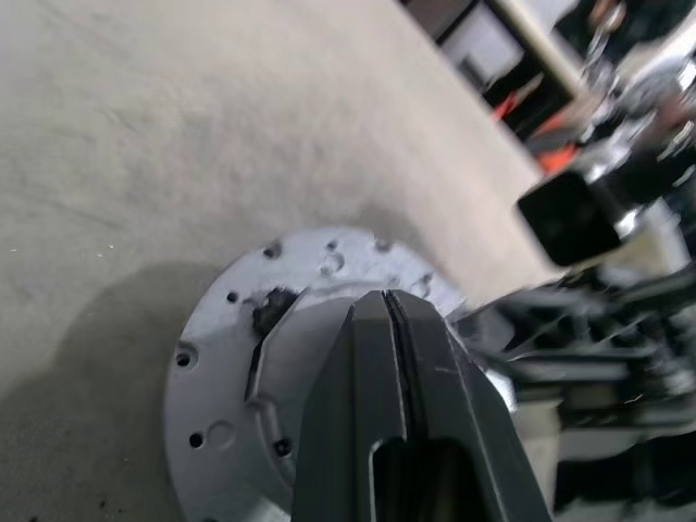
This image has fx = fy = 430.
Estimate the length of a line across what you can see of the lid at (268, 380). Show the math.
True size ≈ 8.6 cm
Edge pixels: (176, 493), (383, 240)
Size in the image = √((383 - 176)² + (493 - 240)²) = 327 px
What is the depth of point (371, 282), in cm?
12.2
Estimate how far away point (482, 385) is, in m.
0.066
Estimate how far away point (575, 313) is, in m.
0.113
